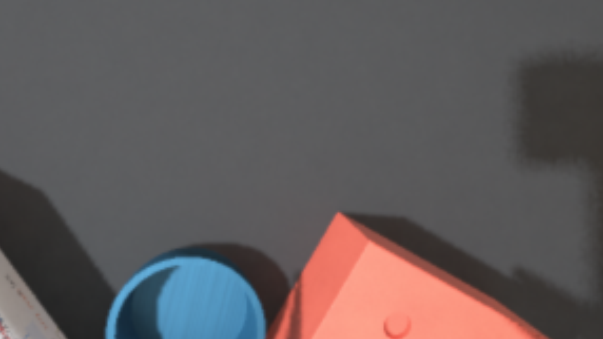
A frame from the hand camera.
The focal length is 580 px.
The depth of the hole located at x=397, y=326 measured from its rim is 4 millimetres.
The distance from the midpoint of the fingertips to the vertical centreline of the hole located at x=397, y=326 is 47 millimetres.
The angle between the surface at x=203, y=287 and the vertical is 90°.
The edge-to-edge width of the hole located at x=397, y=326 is 10 millimetres.
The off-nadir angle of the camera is 11°.
